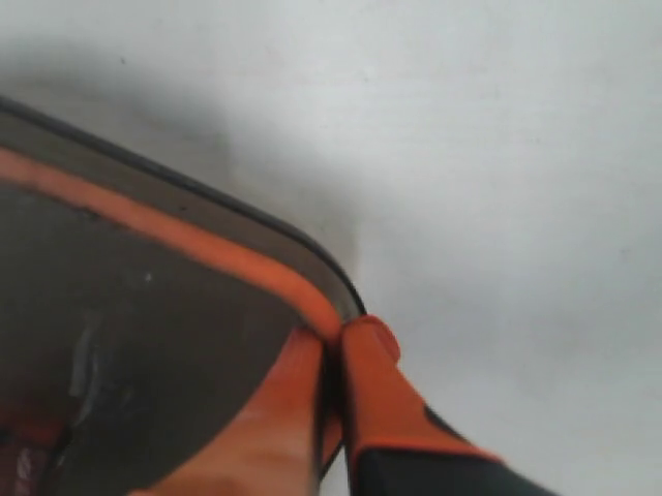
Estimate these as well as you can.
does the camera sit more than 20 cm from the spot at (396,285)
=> nope
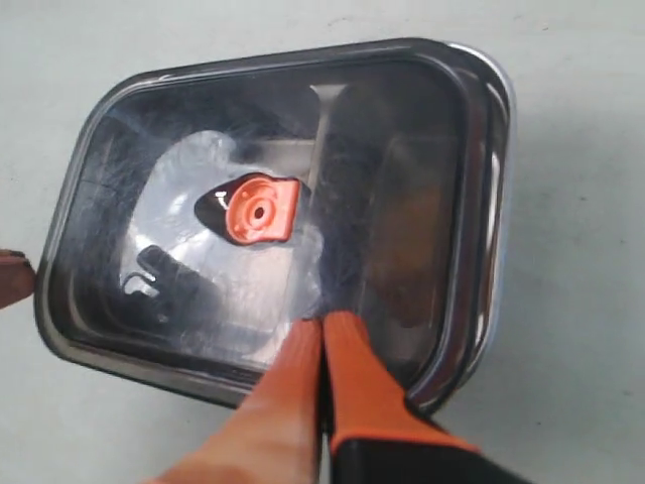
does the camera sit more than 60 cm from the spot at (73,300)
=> nope
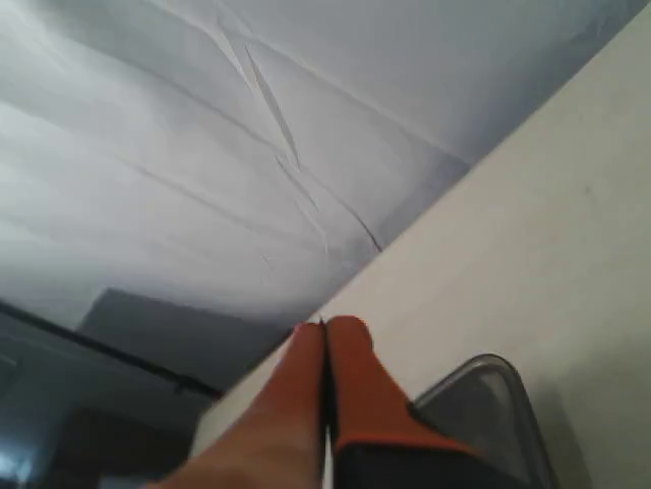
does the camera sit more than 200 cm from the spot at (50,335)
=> nope
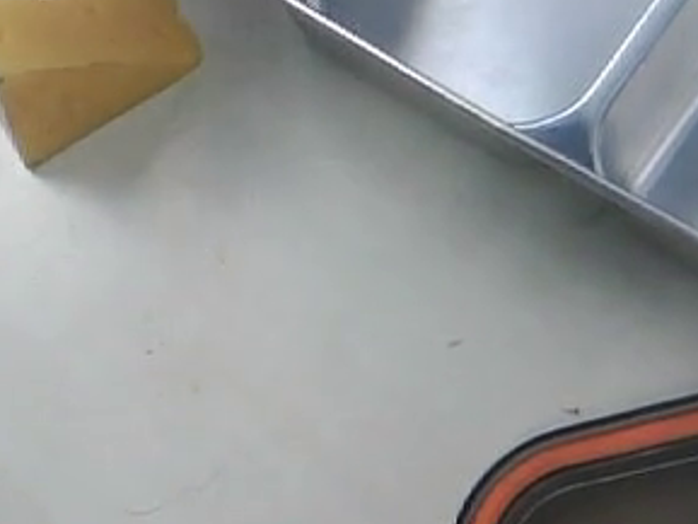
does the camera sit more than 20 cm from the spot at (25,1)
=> yep
